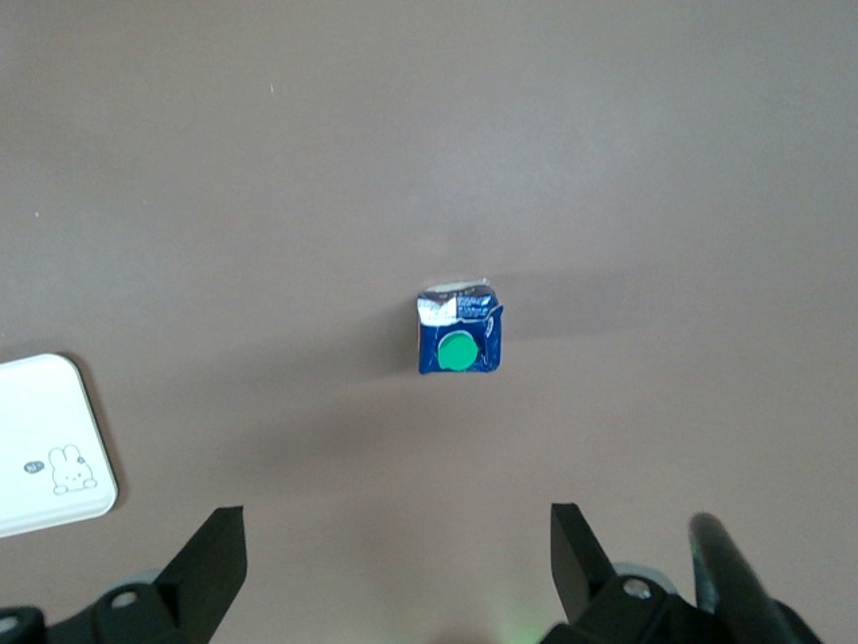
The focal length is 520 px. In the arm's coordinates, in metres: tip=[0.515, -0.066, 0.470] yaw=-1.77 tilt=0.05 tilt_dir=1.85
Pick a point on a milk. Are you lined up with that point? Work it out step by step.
Milk: pixel (459, 337)
Where the gripper would land: (432, 348)
Offset right in the picture ≈ 0.022 m
Offset up in the picture ≈ 0.011 m
Picture right, in the arm's axes = (cos(yaw), sin(yaw)) = (cos(-1.77), sin(-1.77)) = (-0.198, -0.980)
Picture up, in the arm's axes = (-sin(yaw), cos(yaw)) = (0.980, -0.198)
Move = offset right * picture right + offset up * picture up = 0.022 * (-0.198, -0.980) + 0.011 * (0.980, -0.198) = (0.006, -0.024) m
Target = tip + move = (0.515, -0.066) + (0.006, -0.024) = (0.521, -0.090) m
Length of the move = sqrt(0.006^2 + (-0.024)^2) = 0.025 m
Lined up (within 0.02 m)? 0.025 >= 0.02, so no
